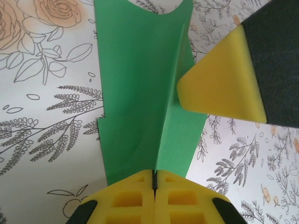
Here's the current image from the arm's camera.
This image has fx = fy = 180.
**Question:** From this vantage point, how far off is the green paper at column 140, row 93? A rough figure will do. Reply in plain English.
**Answer:** Relative to the camera, the green paper at column 140, row 93 sits at a depth of 127 mm.

**Question:** How far is the green paper at column 140, row 93 displaced sideways from the gripper fingers? A rough figure will do. Reply in plain English.
**Answer:** Lining my fingers up with the green paper at column 140, row 93 takes a sideways move of 9 mm left.

